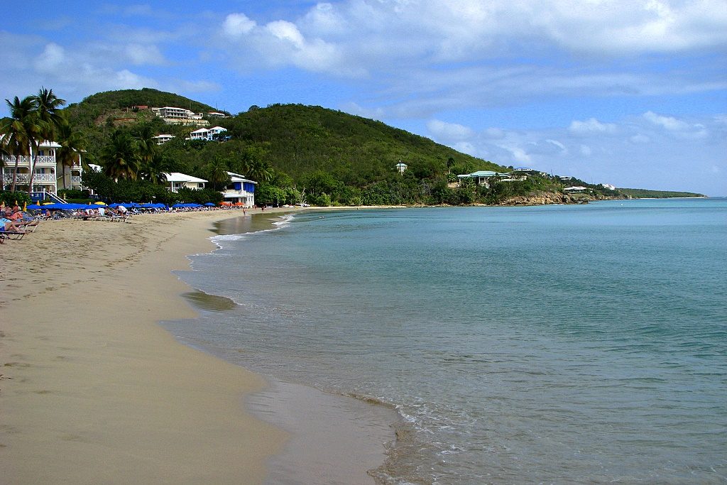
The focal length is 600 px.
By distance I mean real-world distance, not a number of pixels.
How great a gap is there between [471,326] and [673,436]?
18.0ft

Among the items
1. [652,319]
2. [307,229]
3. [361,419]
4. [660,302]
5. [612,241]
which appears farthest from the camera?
[307,229]

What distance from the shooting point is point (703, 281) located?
18.1 meters

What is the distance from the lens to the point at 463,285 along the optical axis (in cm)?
1714

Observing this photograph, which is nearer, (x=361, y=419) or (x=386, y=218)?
(x=361, y=419)

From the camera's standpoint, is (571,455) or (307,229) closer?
(571,455)

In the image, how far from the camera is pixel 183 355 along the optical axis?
8.39 metres

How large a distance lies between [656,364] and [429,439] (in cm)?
468

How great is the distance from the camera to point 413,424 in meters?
6.36

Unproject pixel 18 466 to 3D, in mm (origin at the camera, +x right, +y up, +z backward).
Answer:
(-2396, -1552, -4188)

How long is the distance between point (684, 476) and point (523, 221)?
199 feet

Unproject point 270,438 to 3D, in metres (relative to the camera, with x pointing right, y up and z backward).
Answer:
(-0.86, -1.82, -5.60)

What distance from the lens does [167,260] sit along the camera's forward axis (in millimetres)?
20266

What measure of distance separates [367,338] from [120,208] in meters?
35.9

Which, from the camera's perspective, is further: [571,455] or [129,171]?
[129,171]

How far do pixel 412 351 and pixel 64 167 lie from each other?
59.3 meters

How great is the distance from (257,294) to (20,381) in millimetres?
8808

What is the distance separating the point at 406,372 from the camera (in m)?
8.30

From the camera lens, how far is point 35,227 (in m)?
26.3

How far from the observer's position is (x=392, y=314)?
41.0 ft

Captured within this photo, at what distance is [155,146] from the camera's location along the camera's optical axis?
260 feet

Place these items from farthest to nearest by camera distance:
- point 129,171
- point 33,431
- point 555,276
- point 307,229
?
point 129,171 > point 307,229 > point 555,276 > point 33,431

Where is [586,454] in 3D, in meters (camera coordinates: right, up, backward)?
(2.09, -1.99, -5.67)
